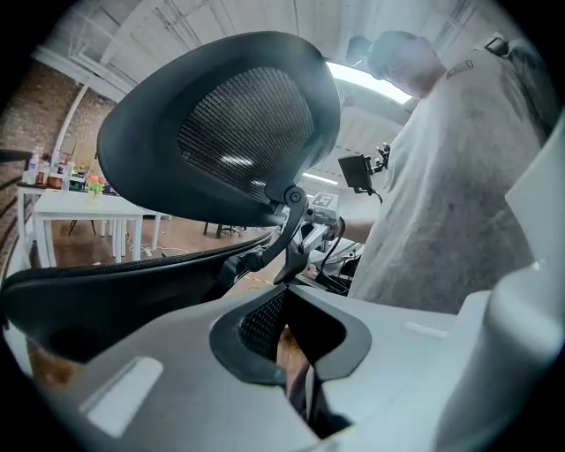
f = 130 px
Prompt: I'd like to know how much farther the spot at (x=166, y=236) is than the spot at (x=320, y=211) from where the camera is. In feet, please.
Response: Roughly 5.6 ft

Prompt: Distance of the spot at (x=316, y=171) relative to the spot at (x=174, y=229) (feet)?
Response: Roughly 15.4 ft

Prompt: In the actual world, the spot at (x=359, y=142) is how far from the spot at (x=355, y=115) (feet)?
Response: Roughly 3.7 ft

